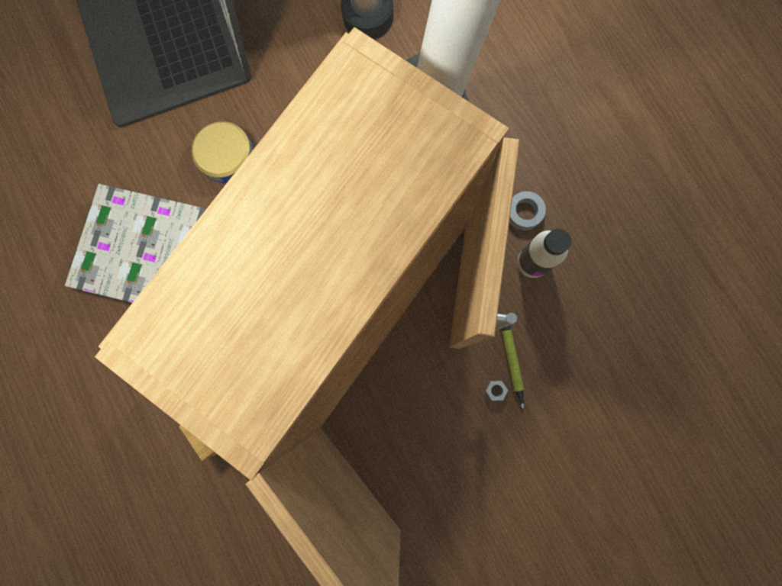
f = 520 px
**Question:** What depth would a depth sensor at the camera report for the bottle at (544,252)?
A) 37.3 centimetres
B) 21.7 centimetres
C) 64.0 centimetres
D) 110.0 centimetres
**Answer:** C

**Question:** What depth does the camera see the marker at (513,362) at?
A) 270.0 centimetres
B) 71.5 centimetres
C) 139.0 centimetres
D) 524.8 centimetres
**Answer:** B

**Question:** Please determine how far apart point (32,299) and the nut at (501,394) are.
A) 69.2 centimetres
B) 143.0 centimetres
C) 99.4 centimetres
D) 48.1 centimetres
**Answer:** A

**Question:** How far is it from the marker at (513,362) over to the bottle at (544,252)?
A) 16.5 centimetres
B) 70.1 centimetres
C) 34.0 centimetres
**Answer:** A

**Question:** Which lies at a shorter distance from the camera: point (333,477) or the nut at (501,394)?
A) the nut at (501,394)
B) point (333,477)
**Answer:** B

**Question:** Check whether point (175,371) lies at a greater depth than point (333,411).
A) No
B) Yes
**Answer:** A

